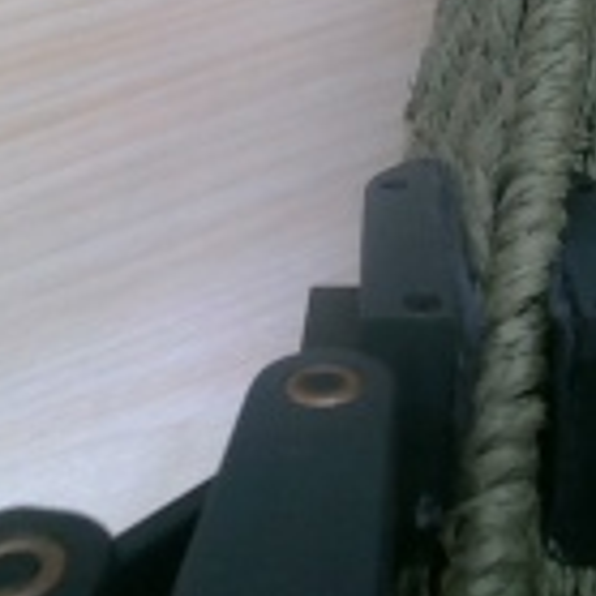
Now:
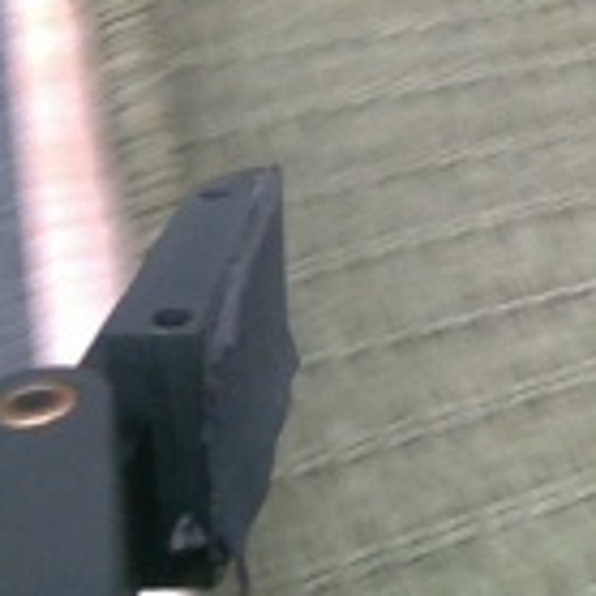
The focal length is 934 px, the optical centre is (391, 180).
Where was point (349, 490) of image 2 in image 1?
out of view
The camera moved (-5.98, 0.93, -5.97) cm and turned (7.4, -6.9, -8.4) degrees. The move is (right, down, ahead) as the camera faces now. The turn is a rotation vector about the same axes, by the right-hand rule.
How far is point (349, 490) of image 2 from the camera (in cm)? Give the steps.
In image 1: out of view, so can't triangulate
Estimated depth ~ 22.4 cm
